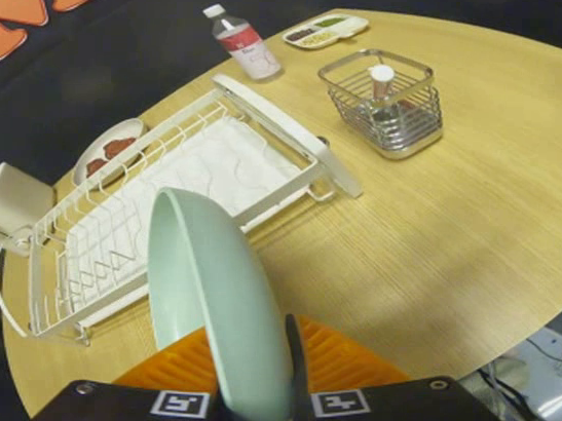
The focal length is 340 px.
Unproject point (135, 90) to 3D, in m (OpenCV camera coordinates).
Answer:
(-0.355, -0.340, 0.725)

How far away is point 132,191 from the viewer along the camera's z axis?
47.9 cm

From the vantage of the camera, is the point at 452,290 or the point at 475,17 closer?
the point at 452,290

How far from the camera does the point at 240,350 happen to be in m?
0.087

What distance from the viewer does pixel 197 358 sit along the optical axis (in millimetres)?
99

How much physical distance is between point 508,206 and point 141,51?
31.18 inches

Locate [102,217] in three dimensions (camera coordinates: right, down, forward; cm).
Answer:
(-28.1, 1.3, 47.8)

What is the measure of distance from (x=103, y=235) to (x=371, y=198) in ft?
1.246

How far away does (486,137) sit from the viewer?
29.9cm

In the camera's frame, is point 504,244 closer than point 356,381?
No

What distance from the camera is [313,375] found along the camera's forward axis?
0.090 m

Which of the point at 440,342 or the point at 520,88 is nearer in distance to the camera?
the point at 440,342

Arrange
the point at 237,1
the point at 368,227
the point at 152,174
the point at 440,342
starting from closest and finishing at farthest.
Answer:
the point at 440,342 → the point at 368,227 → the point at 152,174 → the point at 237,1

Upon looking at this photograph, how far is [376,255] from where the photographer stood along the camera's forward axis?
0.269m

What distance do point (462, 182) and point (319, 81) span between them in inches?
12.26

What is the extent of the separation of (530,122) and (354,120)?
8.00 inches

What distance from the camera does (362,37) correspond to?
524 millimetres

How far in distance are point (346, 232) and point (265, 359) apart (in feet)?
0.709

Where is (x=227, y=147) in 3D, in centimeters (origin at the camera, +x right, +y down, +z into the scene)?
(-7.4, -10.1, 45.7)

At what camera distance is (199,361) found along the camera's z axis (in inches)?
3.84

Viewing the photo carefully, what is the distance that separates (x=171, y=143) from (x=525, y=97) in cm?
53.0

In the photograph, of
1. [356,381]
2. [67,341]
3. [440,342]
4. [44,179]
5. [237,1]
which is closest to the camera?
[356,381]

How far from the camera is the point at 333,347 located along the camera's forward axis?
10.8 centimetres
